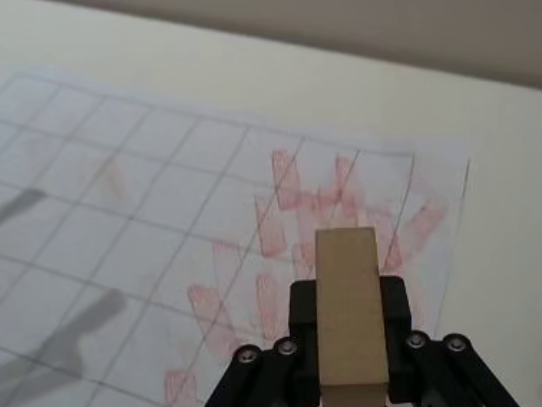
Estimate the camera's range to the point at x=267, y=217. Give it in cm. Estimated at 29.1 cm.
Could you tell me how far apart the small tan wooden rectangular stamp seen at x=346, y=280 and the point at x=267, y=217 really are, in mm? About 139 mm.
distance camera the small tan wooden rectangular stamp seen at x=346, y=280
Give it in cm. The small tan wooden rectangular stamp seen at x=346, y=280 sits about 15.4 cm away.
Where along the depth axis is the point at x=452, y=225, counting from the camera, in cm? The depth is 27.8 cm.
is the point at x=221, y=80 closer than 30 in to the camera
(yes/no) yes
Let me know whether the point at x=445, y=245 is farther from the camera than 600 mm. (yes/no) no
